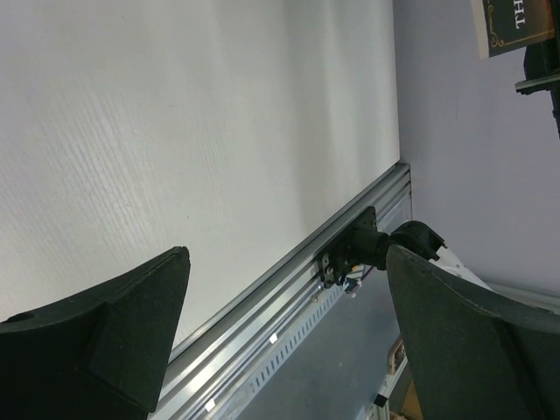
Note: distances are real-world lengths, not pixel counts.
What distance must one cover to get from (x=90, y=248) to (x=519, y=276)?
0.885m

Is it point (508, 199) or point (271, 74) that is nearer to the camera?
point (271, 74)

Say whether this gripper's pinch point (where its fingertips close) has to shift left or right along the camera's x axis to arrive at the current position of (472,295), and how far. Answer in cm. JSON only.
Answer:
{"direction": "right", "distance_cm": 4.8}

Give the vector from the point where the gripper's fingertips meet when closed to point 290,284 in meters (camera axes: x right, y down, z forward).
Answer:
(0.009, 0.093, 0.366)

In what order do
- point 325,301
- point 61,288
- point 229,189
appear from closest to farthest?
point 61,288 → point 229,189 → point 325,301

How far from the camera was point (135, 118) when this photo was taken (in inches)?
11.72

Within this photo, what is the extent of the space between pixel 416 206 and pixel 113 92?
765mm

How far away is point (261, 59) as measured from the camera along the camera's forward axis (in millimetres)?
404

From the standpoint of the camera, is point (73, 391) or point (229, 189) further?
point (229, 189)

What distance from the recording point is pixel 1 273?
0.784ft

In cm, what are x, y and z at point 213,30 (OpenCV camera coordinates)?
(-7.3, -18.4, 34.6)

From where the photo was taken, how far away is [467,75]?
67.1 cm

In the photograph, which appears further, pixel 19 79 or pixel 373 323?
pixel 373 323

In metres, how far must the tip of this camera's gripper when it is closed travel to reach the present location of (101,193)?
0.208

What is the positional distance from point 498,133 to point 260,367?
24.99 inches

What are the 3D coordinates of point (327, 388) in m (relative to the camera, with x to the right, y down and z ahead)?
(0.083, 0.341, 0.653)

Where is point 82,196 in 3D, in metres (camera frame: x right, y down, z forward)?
(-0.163, -0.011, 0.273)

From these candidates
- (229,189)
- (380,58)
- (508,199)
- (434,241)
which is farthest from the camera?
(508,199)

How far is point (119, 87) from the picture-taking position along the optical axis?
28.4cm

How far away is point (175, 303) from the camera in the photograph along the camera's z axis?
5.21 inches

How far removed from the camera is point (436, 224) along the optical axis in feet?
2.819

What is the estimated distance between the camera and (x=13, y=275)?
9.63 inches

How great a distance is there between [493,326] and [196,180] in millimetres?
323

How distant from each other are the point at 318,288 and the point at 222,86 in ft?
1.177

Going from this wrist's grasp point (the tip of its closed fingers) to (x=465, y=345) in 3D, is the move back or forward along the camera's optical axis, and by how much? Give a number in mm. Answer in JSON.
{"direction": "back", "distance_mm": 68}

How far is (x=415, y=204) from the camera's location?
2.851ft

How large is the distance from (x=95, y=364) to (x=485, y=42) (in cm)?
37.2
